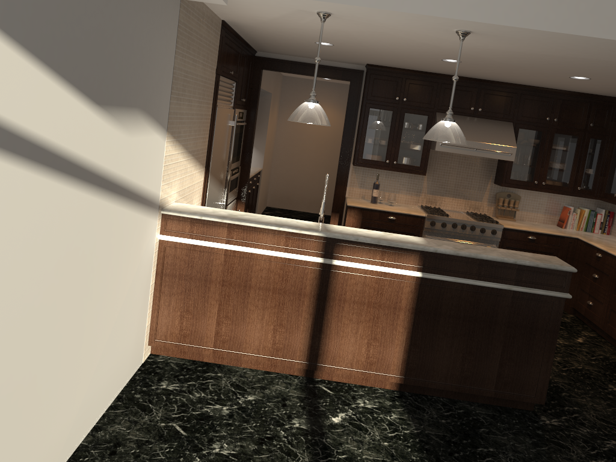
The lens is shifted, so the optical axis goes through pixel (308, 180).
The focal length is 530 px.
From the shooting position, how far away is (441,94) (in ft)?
21.2

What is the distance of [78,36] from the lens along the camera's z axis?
217 centimetres

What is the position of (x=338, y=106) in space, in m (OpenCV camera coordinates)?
(0.60, -1.44, 10.31)

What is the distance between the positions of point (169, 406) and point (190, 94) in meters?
2.16

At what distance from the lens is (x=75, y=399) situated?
265 cm

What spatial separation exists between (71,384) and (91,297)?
42cm

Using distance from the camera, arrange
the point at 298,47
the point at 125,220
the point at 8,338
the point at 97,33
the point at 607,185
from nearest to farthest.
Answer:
the point at 8,338 < the point at 97,33 < the point at 125,220 < the point at 298,47 < the point at 607,185

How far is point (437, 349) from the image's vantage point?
3707 millimetres

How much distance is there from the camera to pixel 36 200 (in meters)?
2.02

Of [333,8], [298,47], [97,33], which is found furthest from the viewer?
[298,47]

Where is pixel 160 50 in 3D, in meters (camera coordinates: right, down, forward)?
(-0.88, -0.78, 3.19)

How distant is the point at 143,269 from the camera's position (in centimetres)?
344

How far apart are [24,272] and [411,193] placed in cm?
546

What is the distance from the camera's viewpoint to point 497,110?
6452 millimetres

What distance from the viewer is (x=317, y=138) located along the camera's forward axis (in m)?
10.4

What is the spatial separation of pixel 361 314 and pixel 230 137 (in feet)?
9.35

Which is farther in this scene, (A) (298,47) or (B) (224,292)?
(A) (298,47)

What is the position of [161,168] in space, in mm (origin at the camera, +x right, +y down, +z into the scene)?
(-972, -84, 3523)

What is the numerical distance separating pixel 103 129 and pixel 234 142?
3605mm

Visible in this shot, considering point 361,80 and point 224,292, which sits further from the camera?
point 361,80

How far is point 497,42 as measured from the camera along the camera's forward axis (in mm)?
3958

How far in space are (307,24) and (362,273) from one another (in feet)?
6.75

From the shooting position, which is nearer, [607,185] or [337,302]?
[337,302]
